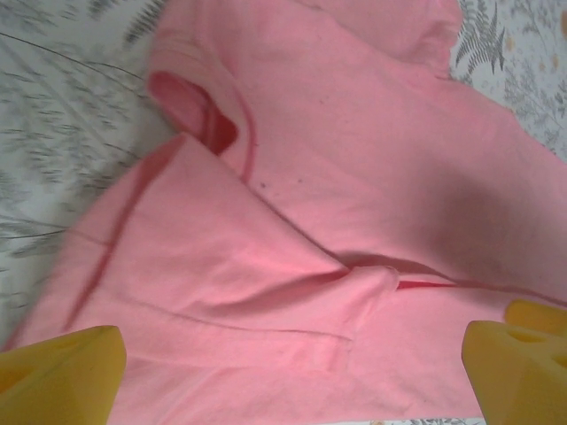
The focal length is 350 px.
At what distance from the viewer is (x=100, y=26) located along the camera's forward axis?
16.5 cm

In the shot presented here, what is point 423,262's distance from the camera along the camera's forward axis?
0.29 m

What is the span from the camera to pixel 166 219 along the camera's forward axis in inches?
6.99

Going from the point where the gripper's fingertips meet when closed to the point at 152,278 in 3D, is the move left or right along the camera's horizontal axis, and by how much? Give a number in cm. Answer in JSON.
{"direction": "left", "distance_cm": 6.9}

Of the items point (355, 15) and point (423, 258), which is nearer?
point (355, 15)

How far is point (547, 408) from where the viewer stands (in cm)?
6.6

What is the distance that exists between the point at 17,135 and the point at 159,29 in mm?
86

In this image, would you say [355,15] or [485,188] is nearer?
[355,15]

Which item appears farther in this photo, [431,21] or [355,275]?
[431,21]

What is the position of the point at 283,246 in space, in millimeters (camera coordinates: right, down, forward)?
(-2, 21, 215)

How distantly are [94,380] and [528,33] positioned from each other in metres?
0.52

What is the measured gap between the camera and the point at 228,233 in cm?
19.5

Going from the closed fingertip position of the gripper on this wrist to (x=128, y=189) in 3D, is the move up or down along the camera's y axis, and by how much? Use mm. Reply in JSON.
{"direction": "up", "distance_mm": 46}

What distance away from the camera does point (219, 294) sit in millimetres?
192

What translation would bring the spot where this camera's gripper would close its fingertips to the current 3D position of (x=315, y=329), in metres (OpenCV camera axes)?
(0.018, 0.044, 0.138)

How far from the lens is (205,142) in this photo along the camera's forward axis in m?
0.19

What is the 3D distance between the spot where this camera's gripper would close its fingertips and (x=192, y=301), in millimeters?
103

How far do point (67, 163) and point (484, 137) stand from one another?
1.178ft

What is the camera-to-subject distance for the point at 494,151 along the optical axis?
0.36 meters

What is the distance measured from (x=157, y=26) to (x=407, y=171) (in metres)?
0.21

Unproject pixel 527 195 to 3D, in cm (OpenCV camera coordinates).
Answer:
(27.9, -2.1, 39.6)

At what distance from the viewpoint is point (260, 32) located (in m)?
0.21

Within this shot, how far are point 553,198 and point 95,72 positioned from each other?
1.674 feet

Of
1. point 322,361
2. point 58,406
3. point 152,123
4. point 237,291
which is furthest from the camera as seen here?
point 322,361

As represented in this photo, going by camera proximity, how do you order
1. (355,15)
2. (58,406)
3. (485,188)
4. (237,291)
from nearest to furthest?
(58,406), (237,291), (355,15), (485,188)

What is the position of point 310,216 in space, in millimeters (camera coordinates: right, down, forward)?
(16, 2, 231)

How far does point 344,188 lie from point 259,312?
0.10m
